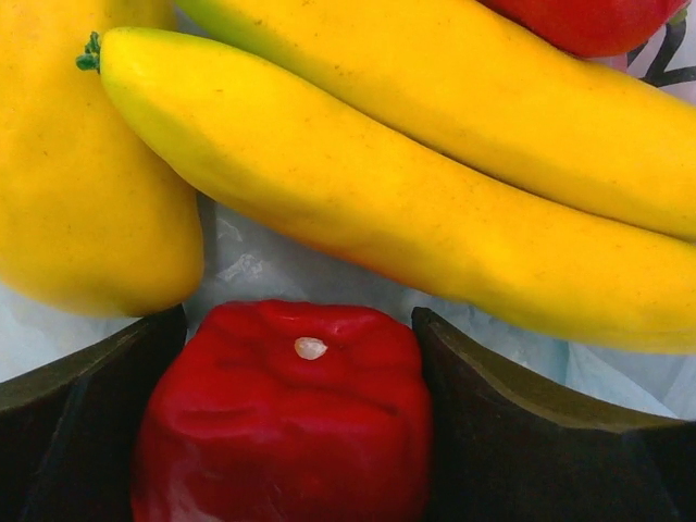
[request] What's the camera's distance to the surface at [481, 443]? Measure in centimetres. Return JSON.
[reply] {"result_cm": 9.1}
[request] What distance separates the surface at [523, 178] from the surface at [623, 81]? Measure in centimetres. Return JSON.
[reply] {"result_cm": 3.3}
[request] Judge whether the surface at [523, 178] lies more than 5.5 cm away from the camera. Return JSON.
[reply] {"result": true}
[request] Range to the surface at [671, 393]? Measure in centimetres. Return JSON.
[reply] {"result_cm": 17.5}
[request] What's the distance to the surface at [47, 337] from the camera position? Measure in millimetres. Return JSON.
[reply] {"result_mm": 146}
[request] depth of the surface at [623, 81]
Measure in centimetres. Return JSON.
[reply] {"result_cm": 11.5}
